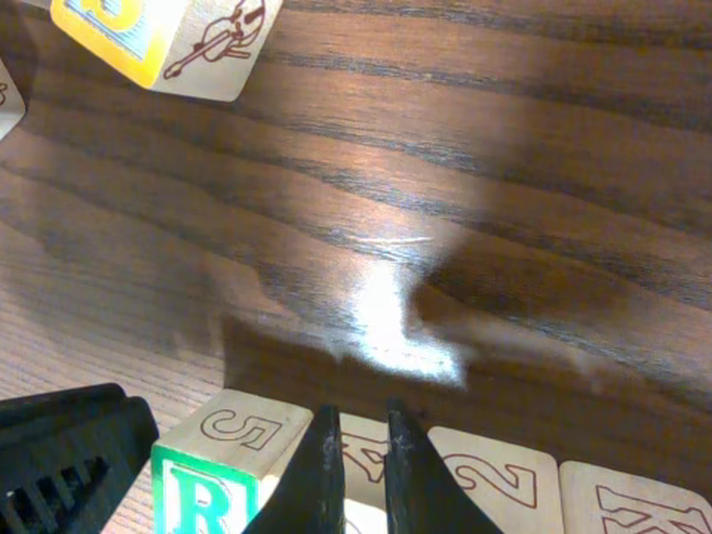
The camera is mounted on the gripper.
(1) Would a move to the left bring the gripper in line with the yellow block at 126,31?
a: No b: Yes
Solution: b
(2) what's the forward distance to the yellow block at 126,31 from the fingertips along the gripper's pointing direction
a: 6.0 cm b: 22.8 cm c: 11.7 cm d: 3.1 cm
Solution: d
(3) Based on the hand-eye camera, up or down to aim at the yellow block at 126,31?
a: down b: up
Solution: b
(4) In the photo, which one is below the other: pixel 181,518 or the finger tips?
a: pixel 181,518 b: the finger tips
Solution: a
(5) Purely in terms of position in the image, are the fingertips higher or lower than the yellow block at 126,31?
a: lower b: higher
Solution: a
